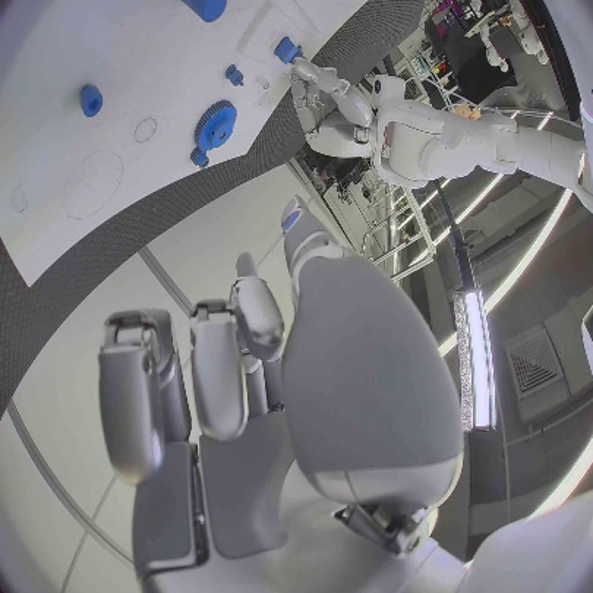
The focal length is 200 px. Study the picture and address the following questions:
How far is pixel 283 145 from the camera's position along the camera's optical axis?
549mm

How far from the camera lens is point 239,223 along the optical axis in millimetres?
1214

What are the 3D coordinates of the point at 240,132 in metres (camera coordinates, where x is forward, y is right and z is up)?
(0.282, -0.095, 0.222)

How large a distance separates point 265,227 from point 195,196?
1.000m

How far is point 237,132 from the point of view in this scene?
27.6 cm

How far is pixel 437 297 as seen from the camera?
82.16 inches

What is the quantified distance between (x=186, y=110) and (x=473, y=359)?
781mm

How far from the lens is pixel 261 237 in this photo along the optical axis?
4.254 feet

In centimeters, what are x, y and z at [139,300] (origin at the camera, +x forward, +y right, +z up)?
(84.0, -81.6, -2.2)

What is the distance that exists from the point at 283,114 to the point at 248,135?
10.6cm

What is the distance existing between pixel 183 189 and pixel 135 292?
0.856 meters

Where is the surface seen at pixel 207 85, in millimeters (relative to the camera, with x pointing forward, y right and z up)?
(147, -94, 174)

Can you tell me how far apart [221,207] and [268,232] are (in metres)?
0.344

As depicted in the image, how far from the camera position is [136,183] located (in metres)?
0.170

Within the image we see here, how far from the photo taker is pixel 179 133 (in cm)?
17.2

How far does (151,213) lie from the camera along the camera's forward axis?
0.242 meters

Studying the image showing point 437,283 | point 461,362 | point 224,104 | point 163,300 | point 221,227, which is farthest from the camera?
point 437,283

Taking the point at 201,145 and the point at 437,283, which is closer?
the point at 201,145

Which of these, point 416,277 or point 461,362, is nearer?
point 461,362

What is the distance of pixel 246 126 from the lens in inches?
11.09

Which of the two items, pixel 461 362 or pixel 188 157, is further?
pixel 461 362

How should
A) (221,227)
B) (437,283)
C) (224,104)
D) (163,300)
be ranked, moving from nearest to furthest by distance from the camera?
1. (224,104)
2. (163,300)
3. (221,227)
4. (437,283)

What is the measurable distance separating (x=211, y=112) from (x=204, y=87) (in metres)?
0.033
